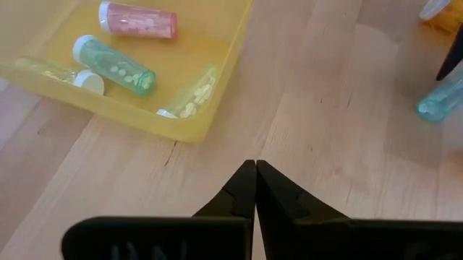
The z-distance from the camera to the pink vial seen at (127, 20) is 20.5 centimeters.
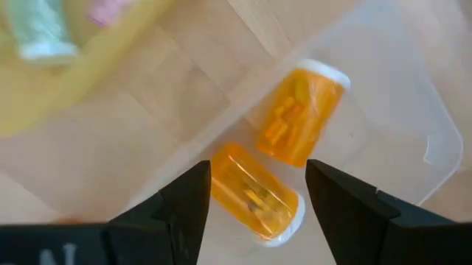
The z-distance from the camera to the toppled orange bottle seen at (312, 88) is 16.4 centimeters.
